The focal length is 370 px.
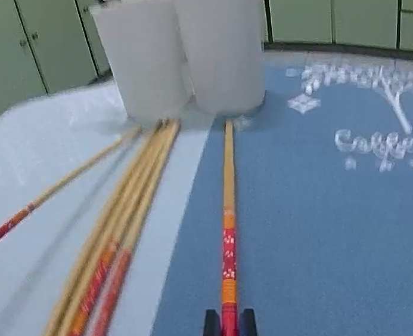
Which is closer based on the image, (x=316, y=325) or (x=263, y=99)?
(x=316, y=325)

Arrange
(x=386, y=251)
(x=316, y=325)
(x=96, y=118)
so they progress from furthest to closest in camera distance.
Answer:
1. (x=96, y=118)
2. (x=386, y=251)
3. (x=316, y=325)

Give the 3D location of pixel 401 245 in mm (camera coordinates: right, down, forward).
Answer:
(110, 40, 182)

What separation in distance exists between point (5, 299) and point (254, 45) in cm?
27.7

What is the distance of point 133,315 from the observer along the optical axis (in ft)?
0.584

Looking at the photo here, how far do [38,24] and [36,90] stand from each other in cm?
33.9

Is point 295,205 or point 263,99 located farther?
point 263,99

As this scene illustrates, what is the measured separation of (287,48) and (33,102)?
1816 millimetres

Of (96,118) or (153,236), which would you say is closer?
(153,236)

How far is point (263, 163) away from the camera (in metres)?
0.266

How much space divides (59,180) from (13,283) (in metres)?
0.113

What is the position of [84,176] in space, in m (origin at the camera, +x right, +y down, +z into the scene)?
(-0.103, 0.005, 0.298)

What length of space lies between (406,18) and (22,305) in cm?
208.5

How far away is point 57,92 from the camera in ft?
5.846

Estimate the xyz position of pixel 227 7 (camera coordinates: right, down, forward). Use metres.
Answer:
(0.015, -0.132, 0.280)

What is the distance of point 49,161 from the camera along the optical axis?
338mm

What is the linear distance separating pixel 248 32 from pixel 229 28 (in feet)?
0.054

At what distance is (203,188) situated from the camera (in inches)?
9.99

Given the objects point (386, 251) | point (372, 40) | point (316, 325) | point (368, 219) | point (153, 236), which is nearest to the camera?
point (316, 325)

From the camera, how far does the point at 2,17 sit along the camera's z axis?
54.50 inches

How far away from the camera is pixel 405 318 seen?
145mm

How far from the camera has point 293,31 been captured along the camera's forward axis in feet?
6.496

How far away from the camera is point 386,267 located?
0.172 meters
